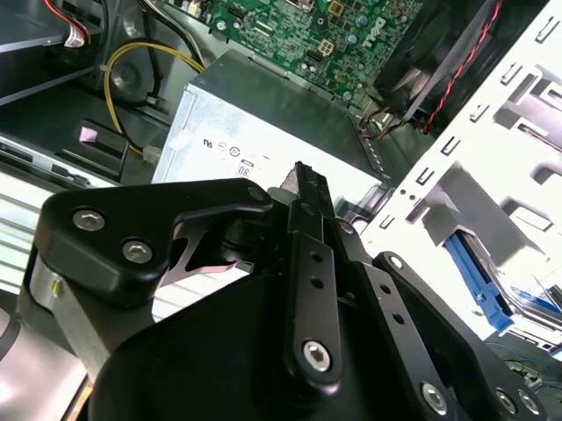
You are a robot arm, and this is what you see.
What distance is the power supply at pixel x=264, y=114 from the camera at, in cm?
around 21.5 cm
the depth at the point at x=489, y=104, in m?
around 0.179 m
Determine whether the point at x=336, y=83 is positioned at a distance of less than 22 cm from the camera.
no
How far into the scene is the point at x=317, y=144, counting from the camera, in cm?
around 21.7 cm
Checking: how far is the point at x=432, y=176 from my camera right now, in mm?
around 203 mm
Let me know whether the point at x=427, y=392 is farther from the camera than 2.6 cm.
yes
